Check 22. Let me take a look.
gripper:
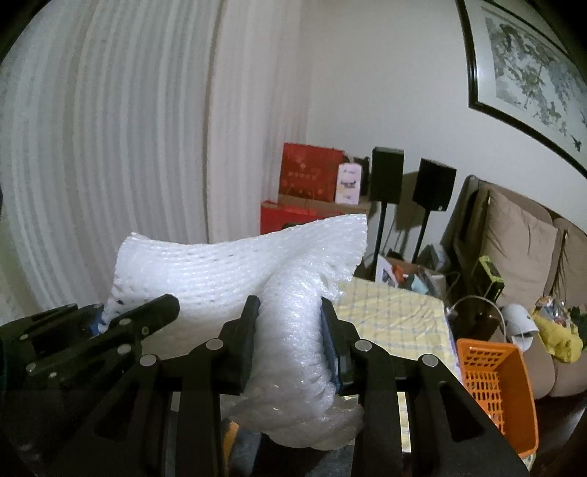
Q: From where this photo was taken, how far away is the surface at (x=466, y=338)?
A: Around 470 mm
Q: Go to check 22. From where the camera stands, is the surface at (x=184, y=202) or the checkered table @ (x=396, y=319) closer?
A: The checkered table @ (x=396, y=319)
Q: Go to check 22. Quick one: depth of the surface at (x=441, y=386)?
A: Around 50 mm
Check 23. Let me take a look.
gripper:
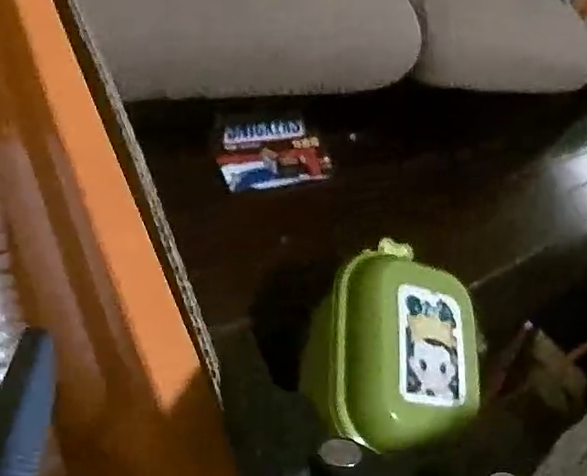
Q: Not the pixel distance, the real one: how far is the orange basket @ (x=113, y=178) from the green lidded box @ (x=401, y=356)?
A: Around 534 mm
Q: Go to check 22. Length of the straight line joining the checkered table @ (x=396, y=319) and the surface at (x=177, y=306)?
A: Around 436 mm
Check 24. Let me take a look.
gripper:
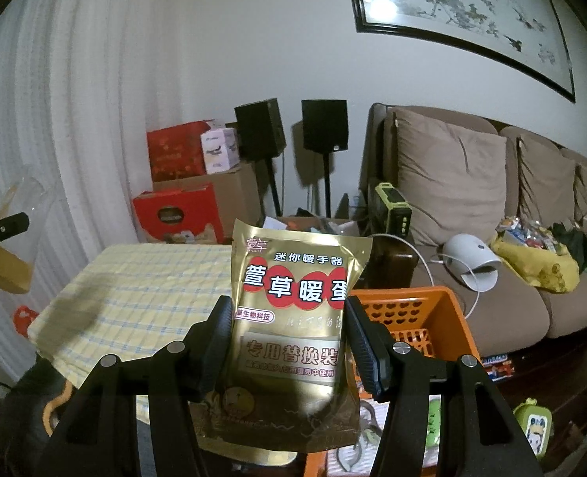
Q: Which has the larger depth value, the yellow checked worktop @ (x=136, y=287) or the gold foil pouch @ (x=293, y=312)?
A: The yellow checked worktop
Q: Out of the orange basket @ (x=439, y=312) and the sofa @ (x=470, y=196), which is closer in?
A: The orange basket
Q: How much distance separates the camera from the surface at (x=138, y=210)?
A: Around 764 mm
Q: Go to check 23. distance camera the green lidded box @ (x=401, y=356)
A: Around 609 mm
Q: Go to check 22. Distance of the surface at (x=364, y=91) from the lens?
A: Around 909 mm
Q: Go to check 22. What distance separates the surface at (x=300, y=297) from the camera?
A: Around 101 mm
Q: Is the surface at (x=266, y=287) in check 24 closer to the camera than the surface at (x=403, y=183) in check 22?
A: Yep
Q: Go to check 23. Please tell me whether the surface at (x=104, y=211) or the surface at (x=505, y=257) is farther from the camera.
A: The surface at (x=505, y=257)
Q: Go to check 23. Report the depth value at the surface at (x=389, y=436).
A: Around 572 mm
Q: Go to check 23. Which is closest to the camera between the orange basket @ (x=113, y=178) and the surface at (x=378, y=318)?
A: The orange basket @ (x=113, y=178)
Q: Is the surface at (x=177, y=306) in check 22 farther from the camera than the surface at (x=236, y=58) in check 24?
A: Nope
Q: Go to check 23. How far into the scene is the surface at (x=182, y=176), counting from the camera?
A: Around 806 mm
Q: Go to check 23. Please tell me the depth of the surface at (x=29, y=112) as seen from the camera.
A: Around 134 mm
